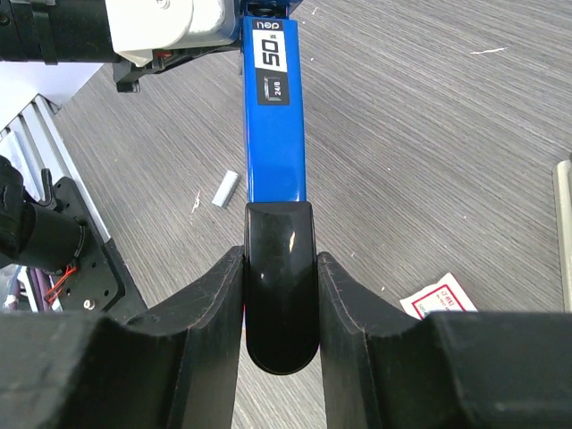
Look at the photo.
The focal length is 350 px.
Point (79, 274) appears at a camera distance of 14.6 in.
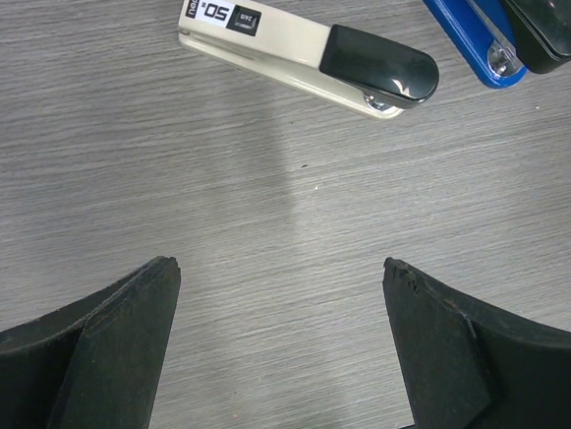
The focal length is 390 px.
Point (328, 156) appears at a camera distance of 10.5 in.
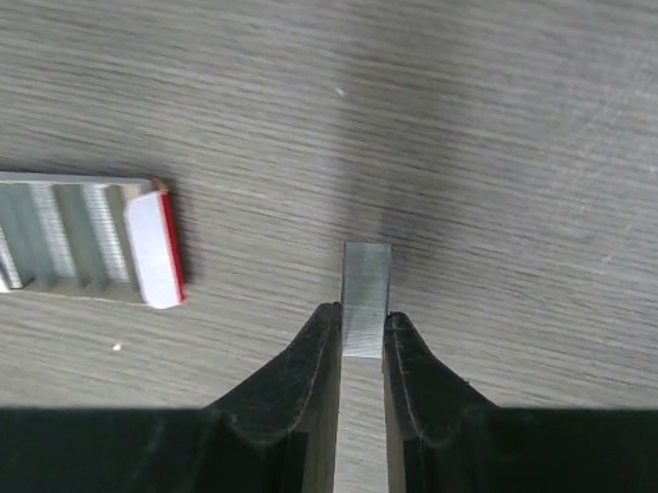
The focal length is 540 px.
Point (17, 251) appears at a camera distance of 7.0 in.
